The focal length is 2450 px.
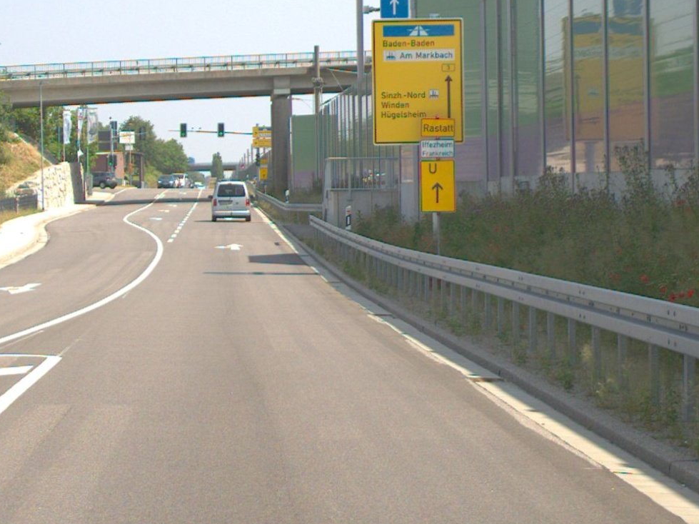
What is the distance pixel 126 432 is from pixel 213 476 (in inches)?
102

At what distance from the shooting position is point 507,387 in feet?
67.5

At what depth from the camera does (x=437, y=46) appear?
51083 mm

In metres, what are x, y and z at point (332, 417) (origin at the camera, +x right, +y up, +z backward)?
(-0.12, -1.08, -17.12)

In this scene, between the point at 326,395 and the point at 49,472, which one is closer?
the point at 49,472

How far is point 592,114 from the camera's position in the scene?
42.5 meters

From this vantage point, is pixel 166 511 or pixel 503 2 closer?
pixel 166 511

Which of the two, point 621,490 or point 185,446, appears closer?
point 621,490

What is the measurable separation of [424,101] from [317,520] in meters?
40.1

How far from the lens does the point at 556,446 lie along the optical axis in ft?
49.8

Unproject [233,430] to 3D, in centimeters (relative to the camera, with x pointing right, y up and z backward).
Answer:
(-76, -110, -1612)

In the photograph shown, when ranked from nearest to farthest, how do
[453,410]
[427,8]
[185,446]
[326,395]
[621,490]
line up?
[621,490], [185,446], [453,410], [326,395], [427,8]

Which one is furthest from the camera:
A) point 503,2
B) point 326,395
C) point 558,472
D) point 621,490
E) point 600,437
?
point 503,2

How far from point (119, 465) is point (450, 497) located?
2305 mm

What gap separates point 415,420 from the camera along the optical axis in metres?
16.9

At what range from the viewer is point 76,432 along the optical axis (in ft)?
51.7

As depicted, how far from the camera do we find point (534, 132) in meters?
51.3

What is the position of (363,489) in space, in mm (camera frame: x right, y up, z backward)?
(69, -1174, -12730)

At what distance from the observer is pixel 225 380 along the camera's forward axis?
68.5 ft

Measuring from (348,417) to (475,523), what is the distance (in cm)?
583

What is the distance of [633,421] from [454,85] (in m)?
35.0

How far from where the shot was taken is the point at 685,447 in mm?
14779

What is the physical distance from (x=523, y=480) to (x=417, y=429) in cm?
308
